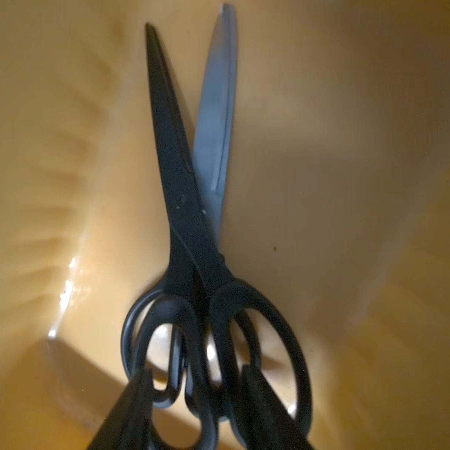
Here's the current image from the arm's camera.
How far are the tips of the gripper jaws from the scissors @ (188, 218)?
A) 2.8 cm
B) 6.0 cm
B) 6.0 cm
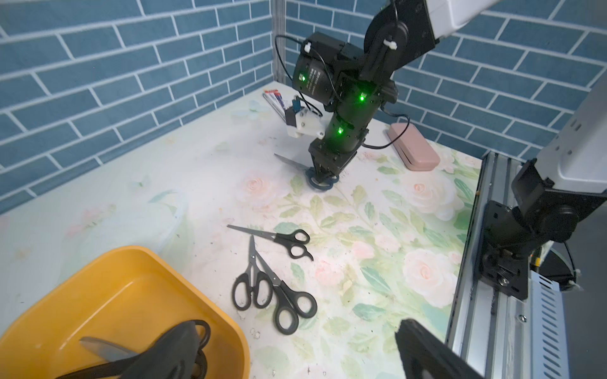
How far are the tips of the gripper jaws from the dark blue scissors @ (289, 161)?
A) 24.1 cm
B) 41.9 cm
B) 41.9 cm
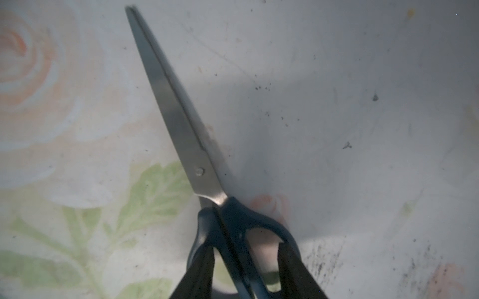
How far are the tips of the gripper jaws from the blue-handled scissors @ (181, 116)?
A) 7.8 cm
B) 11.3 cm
A) 7.8 cm
